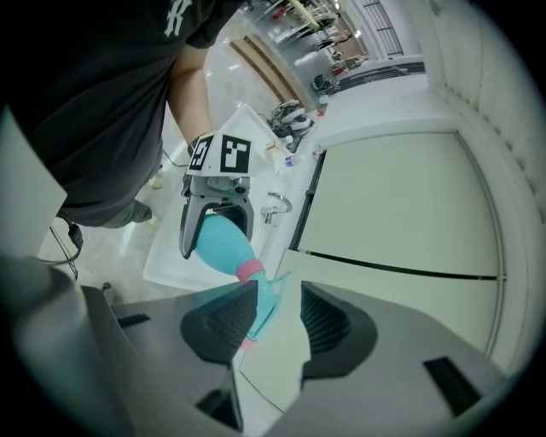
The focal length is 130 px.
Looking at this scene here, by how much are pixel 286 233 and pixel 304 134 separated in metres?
1.901

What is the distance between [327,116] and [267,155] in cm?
249.1

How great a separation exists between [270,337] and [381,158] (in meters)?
2.503

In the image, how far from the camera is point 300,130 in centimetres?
205.8

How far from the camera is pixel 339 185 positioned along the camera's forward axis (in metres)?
1.514

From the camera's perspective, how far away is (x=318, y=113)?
2187mm

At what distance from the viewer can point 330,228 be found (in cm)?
134.5

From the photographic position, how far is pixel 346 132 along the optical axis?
64.77 inches

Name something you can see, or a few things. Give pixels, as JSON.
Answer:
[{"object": "bottle", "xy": [224, 242]}]

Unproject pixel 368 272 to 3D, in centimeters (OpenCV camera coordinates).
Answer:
(77.5, 46.0, 90.6)

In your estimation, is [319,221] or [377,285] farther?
[319,221]

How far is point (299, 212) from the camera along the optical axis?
1729 mm

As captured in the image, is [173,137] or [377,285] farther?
[173,137]

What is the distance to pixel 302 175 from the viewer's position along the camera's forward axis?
177.5 centimetres

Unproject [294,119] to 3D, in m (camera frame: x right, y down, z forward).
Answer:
(0.315, -1.714, 1.884)

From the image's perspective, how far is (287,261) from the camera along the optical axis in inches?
59.50

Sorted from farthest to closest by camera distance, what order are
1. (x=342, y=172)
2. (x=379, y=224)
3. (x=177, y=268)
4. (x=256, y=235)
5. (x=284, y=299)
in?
(x=342, y=172) > (x=284, y=299) > (x=379, y=224) > (x=256, y=235) > (x=177, y=268)

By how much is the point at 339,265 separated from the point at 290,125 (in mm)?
2311
